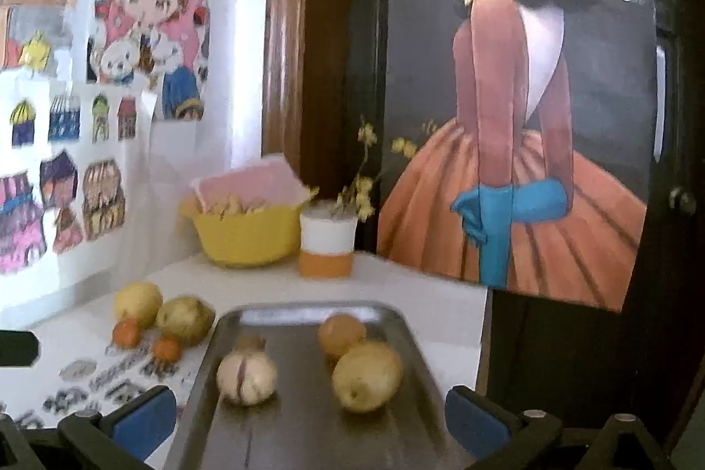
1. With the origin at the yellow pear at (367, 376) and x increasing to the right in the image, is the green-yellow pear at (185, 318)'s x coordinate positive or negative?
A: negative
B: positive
A
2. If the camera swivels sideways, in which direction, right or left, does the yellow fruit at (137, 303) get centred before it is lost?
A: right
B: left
B
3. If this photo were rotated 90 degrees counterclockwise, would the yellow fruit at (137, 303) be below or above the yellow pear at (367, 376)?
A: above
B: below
B
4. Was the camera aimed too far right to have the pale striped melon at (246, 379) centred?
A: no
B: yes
B
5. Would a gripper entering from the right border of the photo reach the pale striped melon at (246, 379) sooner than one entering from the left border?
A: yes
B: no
B
